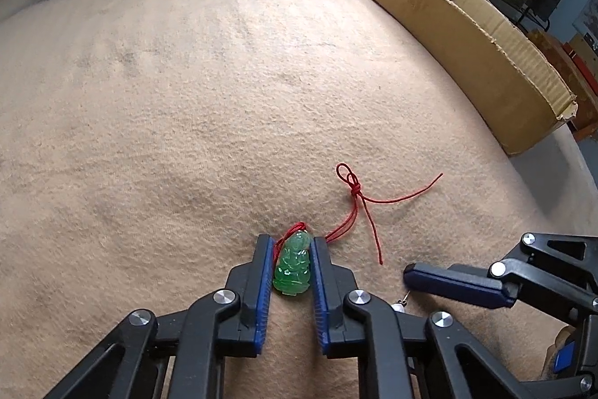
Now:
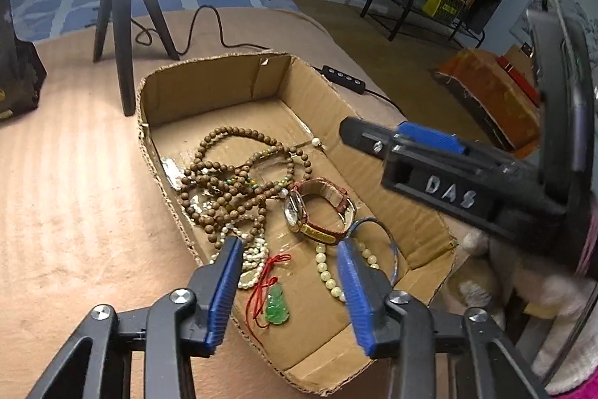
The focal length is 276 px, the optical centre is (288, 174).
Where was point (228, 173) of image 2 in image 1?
hidden
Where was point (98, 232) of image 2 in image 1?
[359, 32]
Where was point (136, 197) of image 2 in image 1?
[380, 22]
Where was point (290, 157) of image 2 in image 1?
hidden
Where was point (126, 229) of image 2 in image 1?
[383, 36]
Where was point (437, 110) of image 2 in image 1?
hidden
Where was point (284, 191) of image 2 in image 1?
hidden
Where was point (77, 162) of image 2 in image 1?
out of view
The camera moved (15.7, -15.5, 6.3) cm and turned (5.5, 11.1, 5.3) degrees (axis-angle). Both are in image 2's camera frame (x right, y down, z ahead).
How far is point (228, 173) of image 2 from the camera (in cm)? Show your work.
Match in image 1: hidden, so can't triangulate
Depth ≈ 22.7 cm
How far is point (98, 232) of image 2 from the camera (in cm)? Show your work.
Match in image 1: (359, 32)
Lens distortion: too large to triangulate
Depth ≈ 17.3 cm
